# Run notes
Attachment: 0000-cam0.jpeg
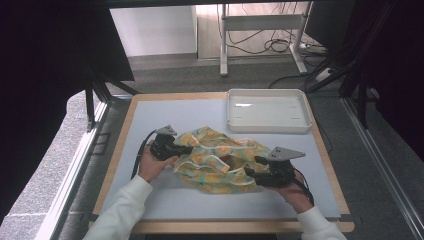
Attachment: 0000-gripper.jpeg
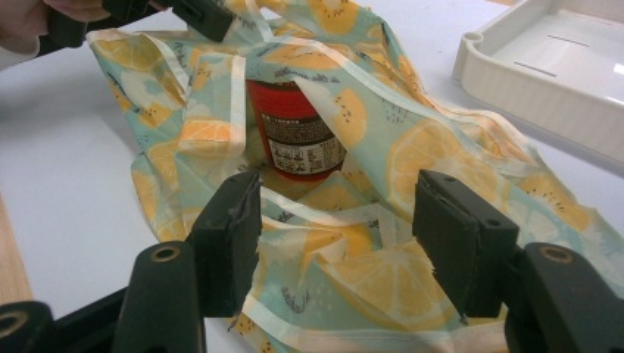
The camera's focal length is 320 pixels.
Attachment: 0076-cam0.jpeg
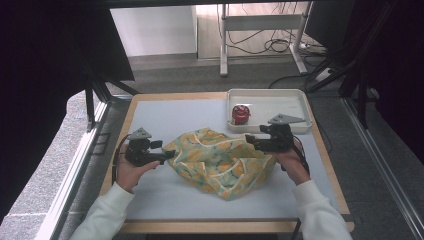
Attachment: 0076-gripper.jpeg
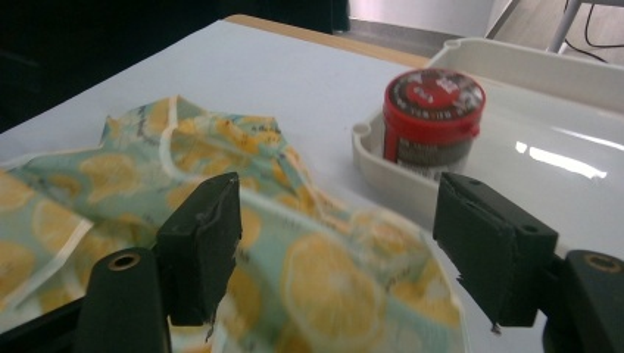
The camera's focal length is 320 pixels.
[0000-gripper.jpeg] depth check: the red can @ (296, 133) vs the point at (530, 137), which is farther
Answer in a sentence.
That would be the point at (530, 137).
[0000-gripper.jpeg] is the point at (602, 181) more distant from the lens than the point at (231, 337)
Yes.
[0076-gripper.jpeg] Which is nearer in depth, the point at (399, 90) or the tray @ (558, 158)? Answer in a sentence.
Pretty sure it's the point at (399, 90).
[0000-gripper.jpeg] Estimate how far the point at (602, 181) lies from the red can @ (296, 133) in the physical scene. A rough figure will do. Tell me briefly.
Around 20 cm.
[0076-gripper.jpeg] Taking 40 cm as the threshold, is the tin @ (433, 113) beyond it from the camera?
No.
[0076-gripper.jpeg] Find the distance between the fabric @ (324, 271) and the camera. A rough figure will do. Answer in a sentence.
It's 18 cm away.
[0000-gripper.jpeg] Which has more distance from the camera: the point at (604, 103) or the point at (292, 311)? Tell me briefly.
Farther: the point at (604, 103)
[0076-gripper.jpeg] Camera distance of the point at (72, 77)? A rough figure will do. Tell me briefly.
101 cm or so.
